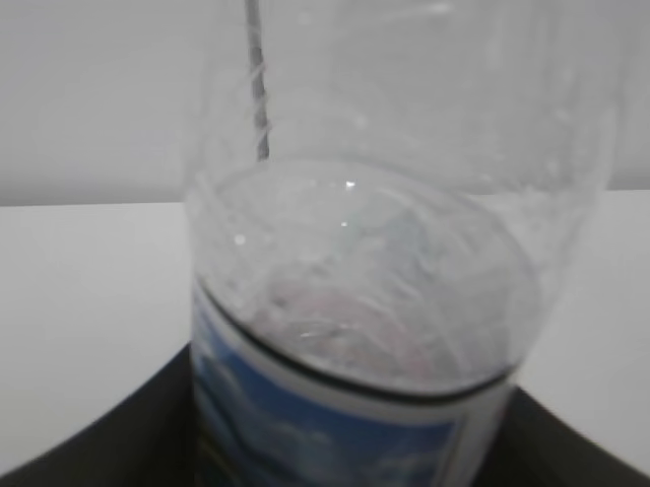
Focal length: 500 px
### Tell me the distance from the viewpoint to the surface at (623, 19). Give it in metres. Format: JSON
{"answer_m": 0.317}

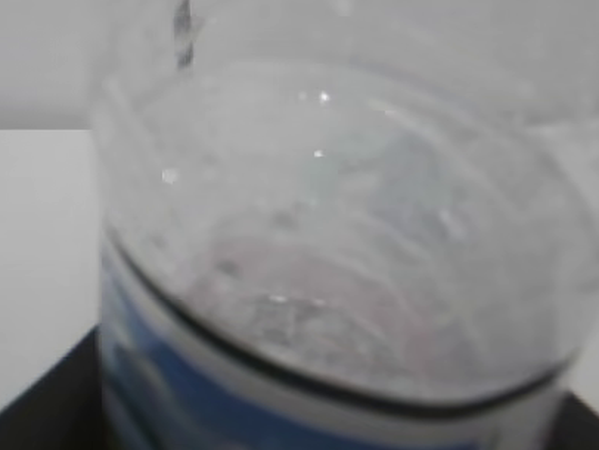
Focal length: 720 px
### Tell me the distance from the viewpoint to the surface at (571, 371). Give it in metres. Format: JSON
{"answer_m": 0.253}

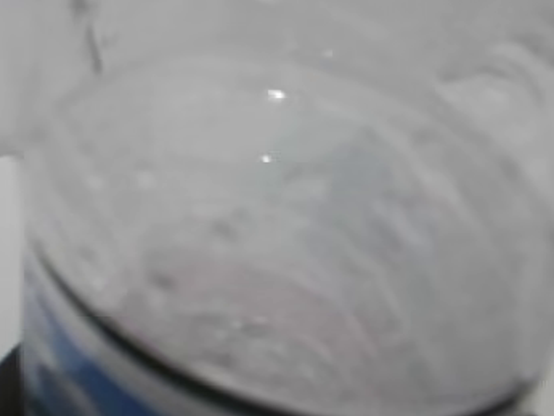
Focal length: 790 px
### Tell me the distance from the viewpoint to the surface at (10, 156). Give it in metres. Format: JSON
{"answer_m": 0.370}

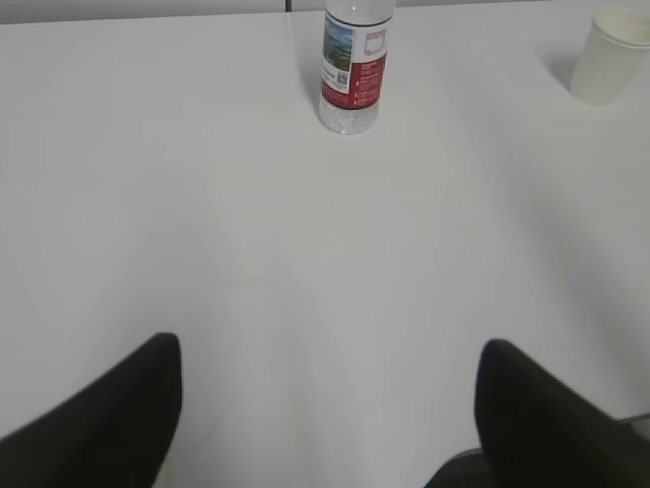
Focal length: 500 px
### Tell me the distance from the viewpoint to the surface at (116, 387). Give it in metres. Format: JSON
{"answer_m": 0.091}

